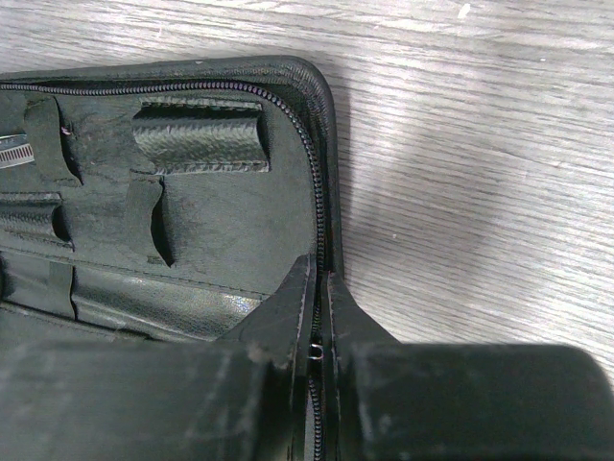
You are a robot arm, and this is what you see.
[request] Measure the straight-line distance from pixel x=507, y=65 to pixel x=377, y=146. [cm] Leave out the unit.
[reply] 4.5
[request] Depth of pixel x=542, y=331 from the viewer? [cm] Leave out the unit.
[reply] 13.4
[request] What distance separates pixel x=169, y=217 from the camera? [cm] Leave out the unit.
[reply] 18.2
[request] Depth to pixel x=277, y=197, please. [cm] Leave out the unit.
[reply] 15.6
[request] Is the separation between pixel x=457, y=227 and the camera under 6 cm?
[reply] no
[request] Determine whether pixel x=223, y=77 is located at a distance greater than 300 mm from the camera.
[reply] no
